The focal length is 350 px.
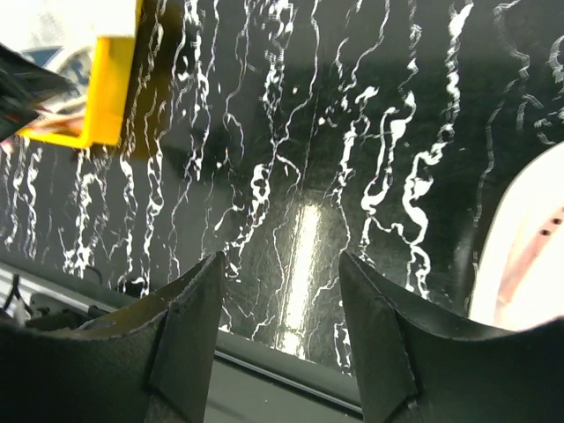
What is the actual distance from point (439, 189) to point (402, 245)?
2.48 inches

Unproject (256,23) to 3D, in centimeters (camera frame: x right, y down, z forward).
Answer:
(-3.4, -22.6, 40.4)

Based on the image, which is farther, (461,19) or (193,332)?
(461,19)

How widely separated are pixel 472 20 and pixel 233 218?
31.2 cm

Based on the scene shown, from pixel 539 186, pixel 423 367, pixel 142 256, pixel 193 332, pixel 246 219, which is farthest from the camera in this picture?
pixel 142 256

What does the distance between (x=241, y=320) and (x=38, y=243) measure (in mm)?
400

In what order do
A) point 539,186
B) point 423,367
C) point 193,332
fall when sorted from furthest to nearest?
point 539,186 > point 193,332 > point 423,367

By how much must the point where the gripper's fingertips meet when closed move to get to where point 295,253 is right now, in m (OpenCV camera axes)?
(0.013, 0.022, 0.229)

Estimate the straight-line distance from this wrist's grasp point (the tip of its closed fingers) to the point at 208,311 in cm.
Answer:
4.3

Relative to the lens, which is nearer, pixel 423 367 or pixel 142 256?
pixel 423 367

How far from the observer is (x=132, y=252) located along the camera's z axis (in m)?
0.48

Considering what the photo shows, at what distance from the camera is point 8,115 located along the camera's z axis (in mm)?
298

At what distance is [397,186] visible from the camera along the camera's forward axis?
0.34 m

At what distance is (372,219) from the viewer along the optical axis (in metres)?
0.34

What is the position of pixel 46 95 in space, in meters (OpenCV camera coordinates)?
(-0.226, -0.113, 0.322)

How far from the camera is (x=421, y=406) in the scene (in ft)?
0.22

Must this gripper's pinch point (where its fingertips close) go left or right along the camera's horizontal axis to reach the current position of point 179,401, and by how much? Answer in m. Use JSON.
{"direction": "left", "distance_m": 0.025}

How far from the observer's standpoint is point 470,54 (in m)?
0.31

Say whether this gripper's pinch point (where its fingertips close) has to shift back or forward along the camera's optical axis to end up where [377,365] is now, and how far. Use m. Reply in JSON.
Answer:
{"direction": "back", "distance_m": 0.058}

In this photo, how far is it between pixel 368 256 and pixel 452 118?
5.95 inches

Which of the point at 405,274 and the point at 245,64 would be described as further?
the point at 245,64

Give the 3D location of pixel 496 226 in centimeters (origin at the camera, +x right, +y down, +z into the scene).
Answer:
(14.0, 0.7, 22.6)

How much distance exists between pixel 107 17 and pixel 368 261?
42.2cm

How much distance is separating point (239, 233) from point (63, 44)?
0.33 meters

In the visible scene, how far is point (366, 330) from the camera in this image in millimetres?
103

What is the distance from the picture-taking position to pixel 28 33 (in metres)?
0.43

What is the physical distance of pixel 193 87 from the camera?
1.443 feet
